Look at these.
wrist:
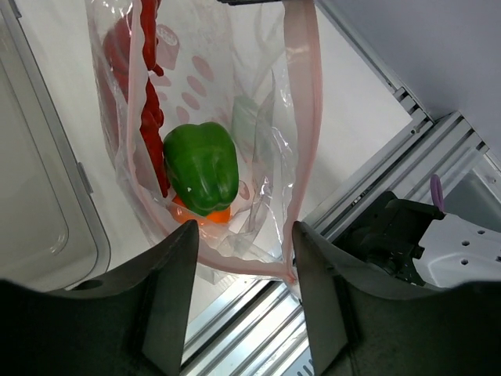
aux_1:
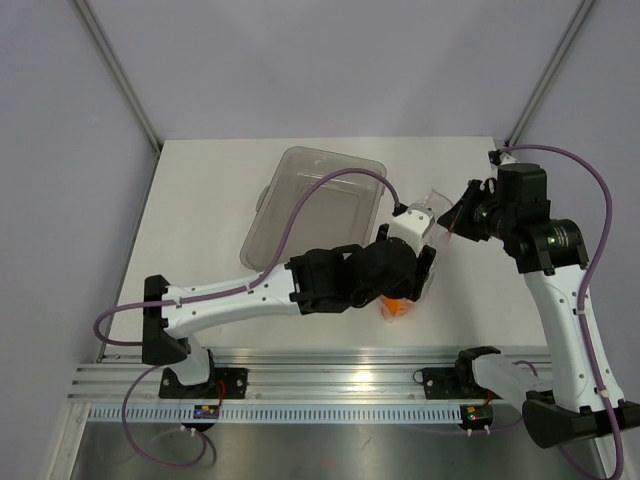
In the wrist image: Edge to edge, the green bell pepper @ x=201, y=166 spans 7.0cm.
